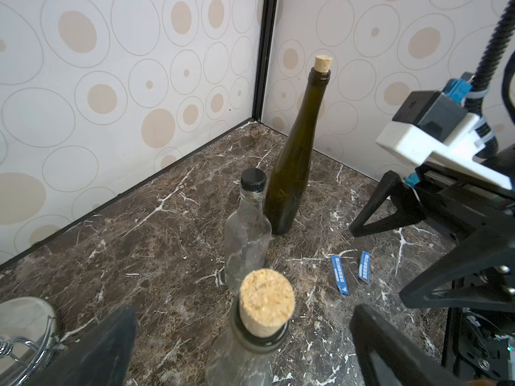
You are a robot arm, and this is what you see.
Determine the axial distance between the fingertips and the bottle located at (x=246, y=226). Answer in mm.
I'd say 168 millimetres.
tcp to the black cap located at (x=253, y=176) along the approach axis, how far
Answer in mm.
158 millimetres more.
Does reaching the black cap located at (x=253, y=176) mean moving the hand left or right?
From what I can see, right.
Estimate the camera's range to the cork located at (x=266, y=292). Answer in mm.
89 millimetres, roughly.
To get my fingers lined up with the cork located at (x=266, y=292), which way and how far do I move sideways? Answer in mm.
Something like 9 millimetres to the right.
